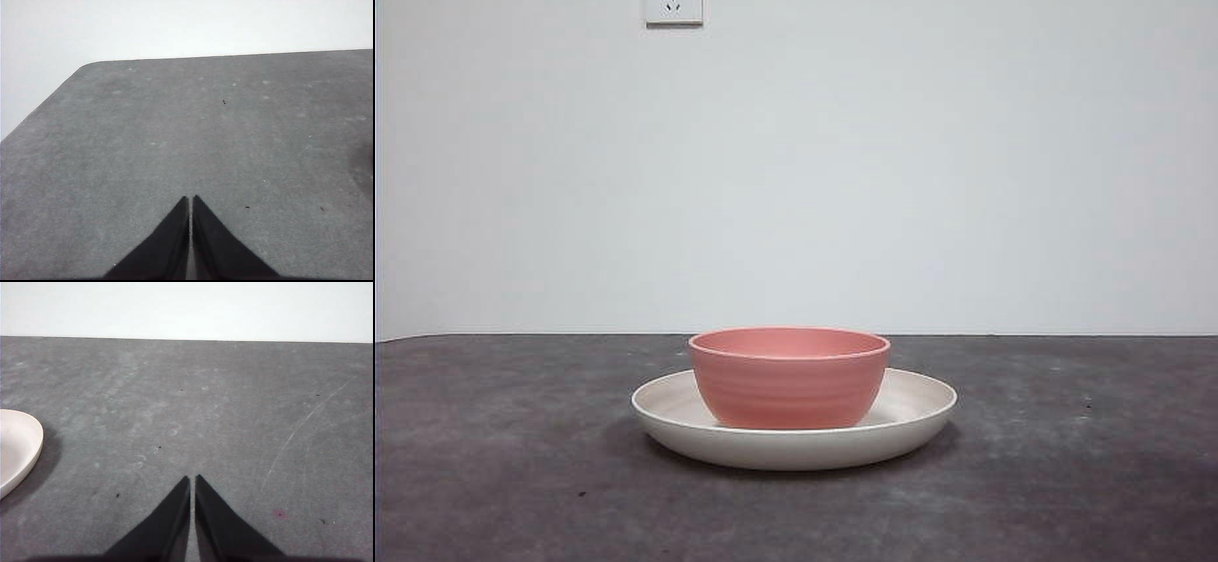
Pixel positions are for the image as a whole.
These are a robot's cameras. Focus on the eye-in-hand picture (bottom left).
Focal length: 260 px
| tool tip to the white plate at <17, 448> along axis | 21.1 cm |
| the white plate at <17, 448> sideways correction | left: 23.2 cm |
